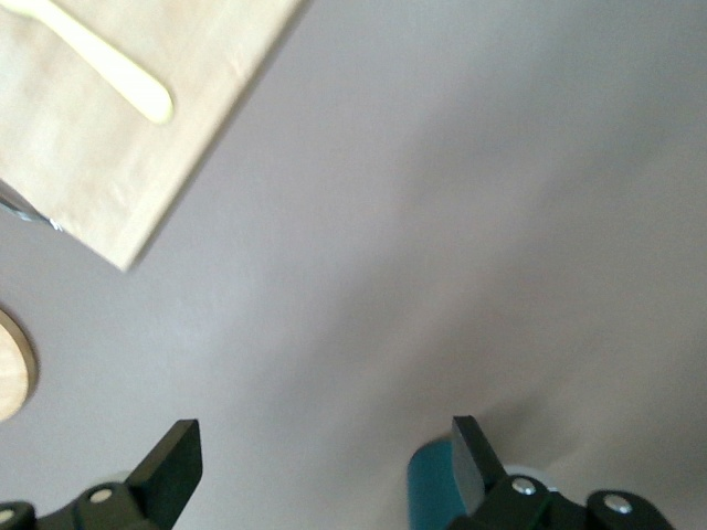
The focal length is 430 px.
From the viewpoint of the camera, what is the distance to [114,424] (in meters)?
0.408

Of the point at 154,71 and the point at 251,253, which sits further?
the point at 251,253

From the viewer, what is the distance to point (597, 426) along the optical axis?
0.382 meters

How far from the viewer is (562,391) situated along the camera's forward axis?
37.4 cm

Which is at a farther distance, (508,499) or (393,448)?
(393,448)

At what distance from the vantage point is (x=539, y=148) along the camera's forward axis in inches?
12.45

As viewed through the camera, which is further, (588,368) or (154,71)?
(588,368)

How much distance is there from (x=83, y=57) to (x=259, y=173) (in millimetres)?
142

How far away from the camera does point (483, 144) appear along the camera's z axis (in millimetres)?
317

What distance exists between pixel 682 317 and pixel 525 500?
1.112ft

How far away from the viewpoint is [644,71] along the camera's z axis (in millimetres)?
297

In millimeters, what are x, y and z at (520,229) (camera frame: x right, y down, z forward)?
(129, -30, 335)

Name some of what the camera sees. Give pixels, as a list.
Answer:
- cup (429, 489)

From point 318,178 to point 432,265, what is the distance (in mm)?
114

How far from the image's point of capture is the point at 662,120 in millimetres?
306

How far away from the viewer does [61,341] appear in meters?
0.384

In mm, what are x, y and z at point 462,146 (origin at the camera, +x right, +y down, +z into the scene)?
(79, -90, 319)

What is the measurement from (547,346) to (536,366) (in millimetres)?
20
